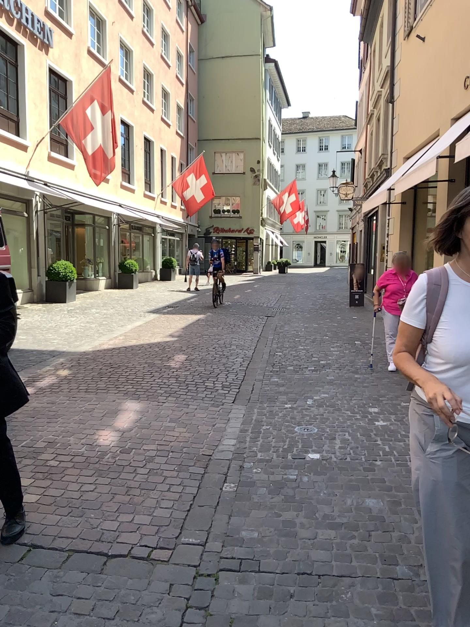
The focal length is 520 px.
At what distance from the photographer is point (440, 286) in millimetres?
1774

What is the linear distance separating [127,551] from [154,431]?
175cm

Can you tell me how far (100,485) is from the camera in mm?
3361

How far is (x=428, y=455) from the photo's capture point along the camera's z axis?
1.77 m

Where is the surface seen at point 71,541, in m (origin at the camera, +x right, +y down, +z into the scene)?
(-0.86, 1.20, 2.72)

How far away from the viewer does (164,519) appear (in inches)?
117

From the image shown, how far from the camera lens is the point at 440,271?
1802 mm

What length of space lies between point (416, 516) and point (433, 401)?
5.28 feet

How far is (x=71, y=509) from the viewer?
3035mm

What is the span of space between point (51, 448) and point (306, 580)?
2.25m

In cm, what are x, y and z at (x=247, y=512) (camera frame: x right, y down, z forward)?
(7, 118, 308)

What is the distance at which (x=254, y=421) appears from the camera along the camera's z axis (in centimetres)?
470

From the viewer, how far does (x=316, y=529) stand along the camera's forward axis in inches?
113

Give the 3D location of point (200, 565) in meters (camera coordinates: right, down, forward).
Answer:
(-0.17, 1.25, 2.56)

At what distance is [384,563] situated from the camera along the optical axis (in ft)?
8.37

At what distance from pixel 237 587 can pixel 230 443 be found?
1.79m
